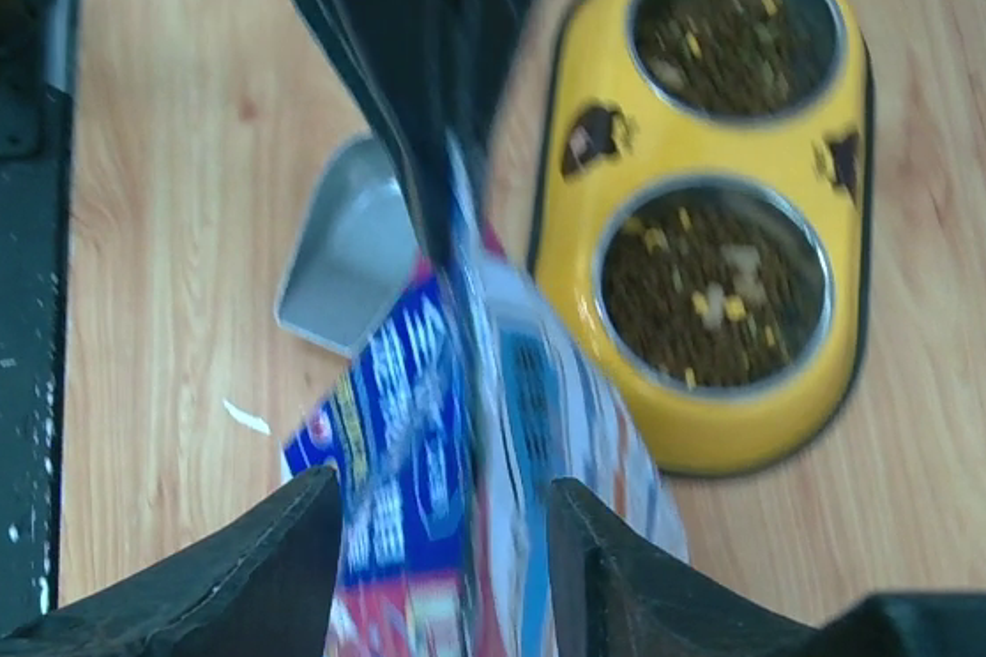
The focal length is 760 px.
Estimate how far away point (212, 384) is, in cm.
46.3
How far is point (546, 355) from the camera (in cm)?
22.5
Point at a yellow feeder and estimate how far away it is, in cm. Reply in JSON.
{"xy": [642, 152], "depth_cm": 45.1}
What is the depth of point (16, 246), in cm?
48.1
